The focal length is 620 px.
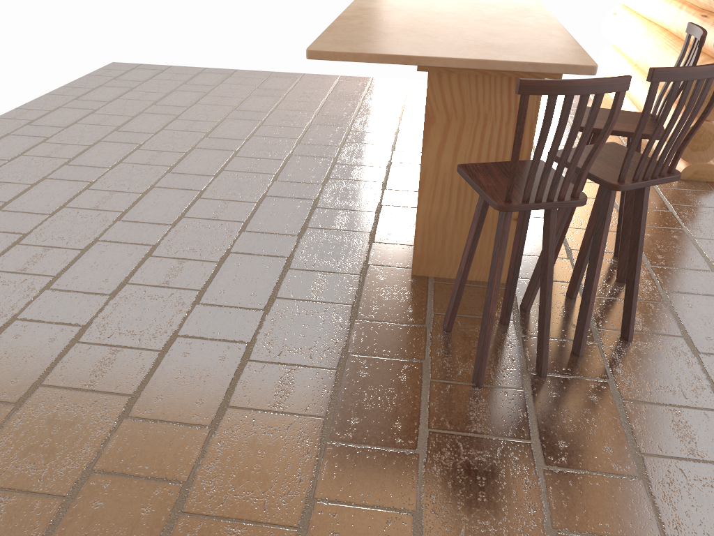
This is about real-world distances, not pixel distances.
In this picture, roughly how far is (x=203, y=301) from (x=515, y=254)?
1.57 m

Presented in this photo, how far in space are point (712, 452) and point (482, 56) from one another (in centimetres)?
181

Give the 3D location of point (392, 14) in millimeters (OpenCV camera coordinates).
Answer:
(200, -1412, 3445)

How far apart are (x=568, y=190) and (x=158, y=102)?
16.1 ft

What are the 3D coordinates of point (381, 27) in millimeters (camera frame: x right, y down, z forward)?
(120, -1196, 3079)

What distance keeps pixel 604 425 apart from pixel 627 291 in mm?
716

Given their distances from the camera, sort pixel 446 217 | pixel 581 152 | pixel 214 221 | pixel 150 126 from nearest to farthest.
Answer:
pixel 581 152
pixel 446 217
pixel 214 221
pixel 150 126

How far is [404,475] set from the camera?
2.26 m

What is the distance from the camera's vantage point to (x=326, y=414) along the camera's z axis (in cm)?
252

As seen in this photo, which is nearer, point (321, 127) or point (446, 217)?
point (446, 217)

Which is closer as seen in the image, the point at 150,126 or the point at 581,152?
the point at 581,152

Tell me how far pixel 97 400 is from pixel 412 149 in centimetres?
346

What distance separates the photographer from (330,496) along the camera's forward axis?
217 cm

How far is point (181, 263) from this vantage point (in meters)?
3.51

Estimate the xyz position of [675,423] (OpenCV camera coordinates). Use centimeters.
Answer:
(130, 64, 252)

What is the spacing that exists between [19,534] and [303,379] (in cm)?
117

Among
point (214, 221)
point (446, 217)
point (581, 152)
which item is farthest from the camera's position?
point (214, 221)

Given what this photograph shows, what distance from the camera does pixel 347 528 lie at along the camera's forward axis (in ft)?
6.77

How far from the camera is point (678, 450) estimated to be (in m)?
2.40

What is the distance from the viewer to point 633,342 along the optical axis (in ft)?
9.80

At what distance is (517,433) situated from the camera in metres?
2.45

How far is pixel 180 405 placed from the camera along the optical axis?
254 cm

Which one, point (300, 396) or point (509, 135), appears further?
point (509, 135)
